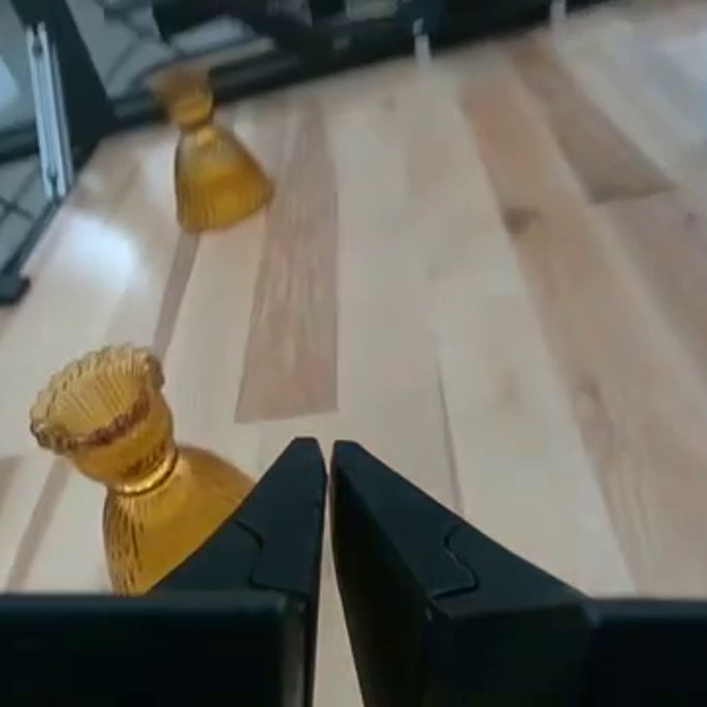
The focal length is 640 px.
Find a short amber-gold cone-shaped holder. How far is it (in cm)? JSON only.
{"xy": [222, 187], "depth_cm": 40.6}
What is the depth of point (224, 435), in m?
0.274
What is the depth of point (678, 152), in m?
0.329
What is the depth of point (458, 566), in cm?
6.3
